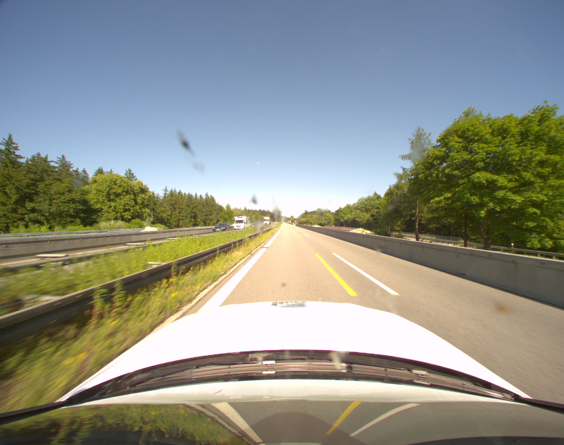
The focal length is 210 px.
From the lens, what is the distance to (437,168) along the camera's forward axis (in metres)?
13.0

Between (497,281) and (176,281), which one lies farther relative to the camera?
(497,281)

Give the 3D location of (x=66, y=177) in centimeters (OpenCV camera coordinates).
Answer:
(-6336, -1239, 6088)

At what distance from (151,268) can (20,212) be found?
230 feet

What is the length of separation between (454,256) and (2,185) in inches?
3031

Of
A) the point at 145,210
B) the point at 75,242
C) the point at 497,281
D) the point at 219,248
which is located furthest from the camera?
the point at 145,210

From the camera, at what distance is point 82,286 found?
2.88 m

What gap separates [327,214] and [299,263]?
6161cm

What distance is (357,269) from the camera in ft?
22.0

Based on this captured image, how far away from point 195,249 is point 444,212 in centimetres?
1590

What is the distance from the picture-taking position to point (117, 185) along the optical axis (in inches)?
2185

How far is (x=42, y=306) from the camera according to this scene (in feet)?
6.95

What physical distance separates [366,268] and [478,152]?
963 cm

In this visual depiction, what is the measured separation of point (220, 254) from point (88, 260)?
171 inches

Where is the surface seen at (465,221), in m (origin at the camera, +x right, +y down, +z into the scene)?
(13.25, 0.01, 15.53)

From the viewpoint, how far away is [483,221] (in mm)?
12121

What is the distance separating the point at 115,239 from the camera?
45.5ft

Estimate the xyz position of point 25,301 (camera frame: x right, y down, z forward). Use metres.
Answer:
(-2.63, 0.81, 2.13)

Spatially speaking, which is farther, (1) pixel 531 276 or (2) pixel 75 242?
(2) pixel 75 242

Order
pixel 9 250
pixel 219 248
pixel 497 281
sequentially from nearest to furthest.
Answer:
1. pixel 497 281
2. pixel 219 248
3. pixel 9 250

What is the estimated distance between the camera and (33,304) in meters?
2.25

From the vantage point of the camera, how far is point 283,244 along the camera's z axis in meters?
14.7
